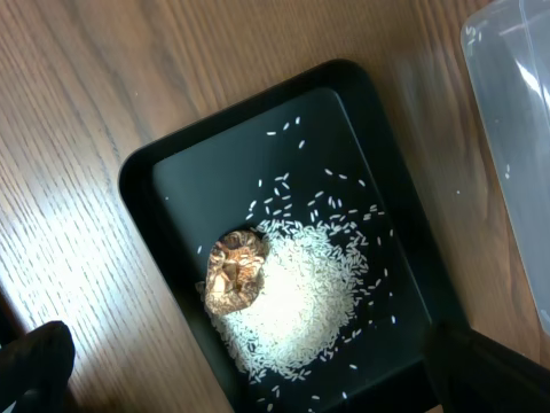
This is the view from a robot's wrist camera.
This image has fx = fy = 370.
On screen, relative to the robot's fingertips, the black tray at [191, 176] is higher.
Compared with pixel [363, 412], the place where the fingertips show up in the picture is higher.
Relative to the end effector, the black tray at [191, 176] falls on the left.
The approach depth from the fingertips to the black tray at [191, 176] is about 19.5cm.
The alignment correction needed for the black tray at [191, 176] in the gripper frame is 4.3cm left and 3.2cm down.
